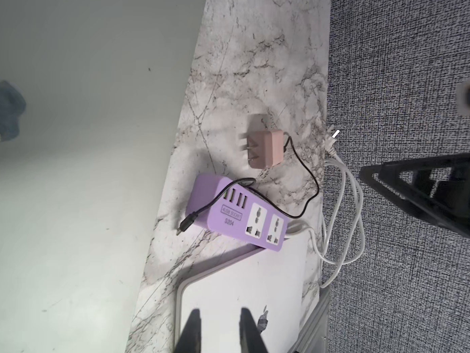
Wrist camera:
How far does the hand need to go straight ahead to be even with the purple power strip?

roughly 13.2 centimeters

Operator check: the purple power strip left or right of TCP?

right

